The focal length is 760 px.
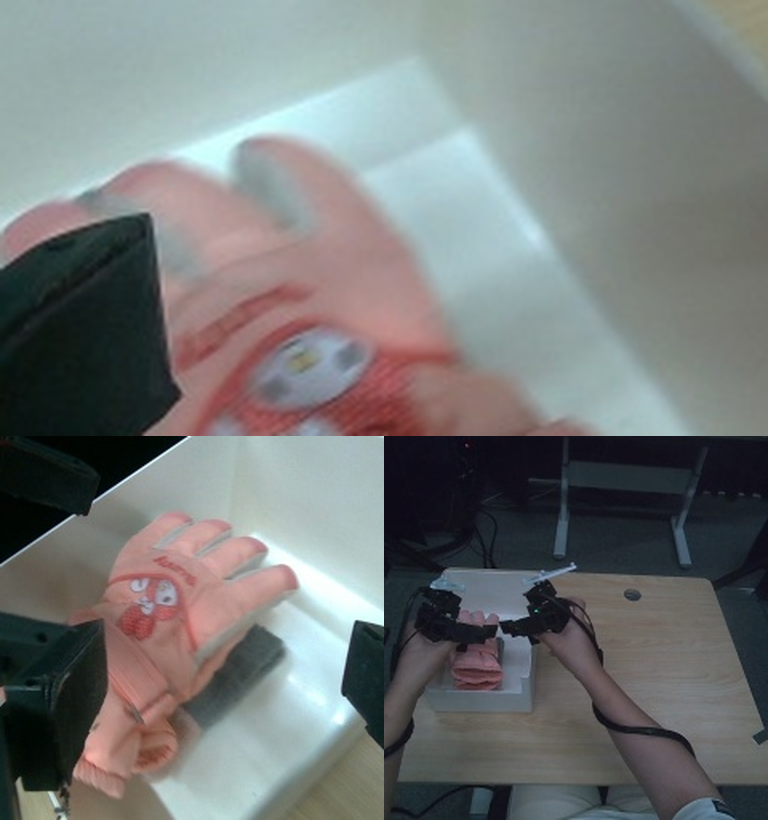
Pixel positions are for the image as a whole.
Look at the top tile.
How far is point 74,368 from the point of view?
0.075 metres

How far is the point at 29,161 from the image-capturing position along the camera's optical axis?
295 millimetres

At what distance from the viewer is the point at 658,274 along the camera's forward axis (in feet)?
0.816

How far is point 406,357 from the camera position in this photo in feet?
0.556

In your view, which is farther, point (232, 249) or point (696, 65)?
point (696, 65)

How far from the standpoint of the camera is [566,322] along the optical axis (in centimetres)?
28.5

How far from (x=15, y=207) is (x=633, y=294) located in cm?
23.7

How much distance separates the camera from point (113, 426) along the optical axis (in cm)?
8.0

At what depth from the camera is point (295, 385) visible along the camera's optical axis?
6.19 inches

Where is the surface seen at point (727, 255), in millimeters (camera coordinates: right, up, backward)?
(102, -11, -216)

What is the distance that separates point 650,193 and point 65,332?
202 millimetres

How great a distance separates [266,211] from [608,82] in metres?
0.117

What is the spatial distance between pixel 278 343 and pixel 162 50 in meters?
0.164

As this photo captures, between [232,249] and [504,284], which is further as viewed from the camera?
[504,284]

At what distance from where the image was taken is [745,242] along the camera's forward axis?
20.7cm

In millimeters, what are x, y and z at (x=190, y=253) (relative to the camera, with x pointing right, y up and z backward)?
(-44, -8, -179)

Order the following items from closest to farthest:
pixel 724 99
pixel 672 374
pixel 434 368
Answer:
1. pixel 434 368
2. pixel 724 99
3. pixel 672 374

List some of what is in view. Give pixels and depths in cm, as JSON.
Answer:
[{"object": "white box", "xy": [626, 103], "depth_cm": 23.2}]
